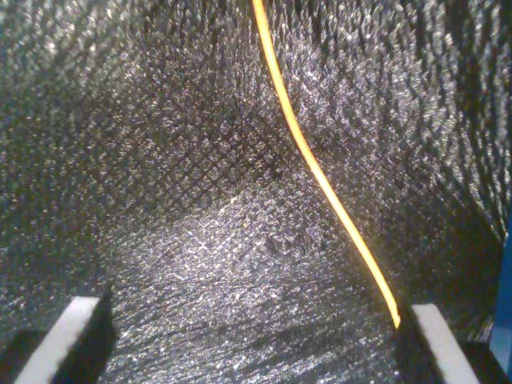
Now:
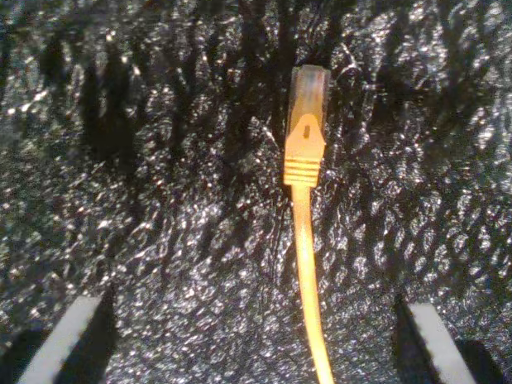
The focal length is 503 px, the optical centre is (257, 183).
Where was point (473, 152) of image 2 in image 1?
out of view
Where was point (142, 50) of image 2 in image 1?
out of view
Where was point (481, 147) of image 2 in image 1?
out of view
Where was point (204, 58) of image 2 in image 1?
out of view
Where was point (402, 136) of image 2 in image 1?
out of view
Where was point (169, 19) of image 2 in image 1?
out of view
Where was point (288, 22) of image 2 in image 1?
out of view
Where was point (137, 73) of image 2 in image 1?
out of view
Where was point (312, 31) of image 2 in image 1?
out of view
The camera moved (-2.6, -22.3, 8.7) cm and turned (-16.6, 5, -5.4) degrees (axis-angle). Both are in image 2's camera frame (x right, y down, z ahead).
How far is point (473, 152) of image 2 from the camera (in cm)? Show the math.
In image 1: out of view, so can't triangulate
Depth ≈ 18.2 cm
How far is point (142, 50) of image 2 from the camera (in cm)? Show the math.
In image 1: out of view, so can't triangulate
Depth ≈ 15.9 cm
